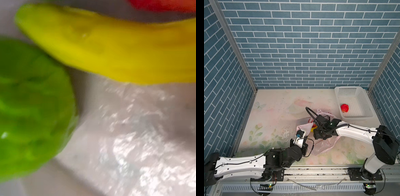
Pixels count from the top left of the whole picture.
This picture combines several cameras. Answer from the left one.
Measured from the camera, the point at (166,79) is 10.6 cm away.
The camera sees the point at (155,71) at a depth of 10.5 cm.
From where the picture was taken, the point at (21,62) is about 12.2 cm away.
In the comparison between the point at (171,46) and the point at (143,94), the closer to the camera is the point at (171,46).
Relative to the camera, the point at (90,136) sits at a depth of 16.5 cm.
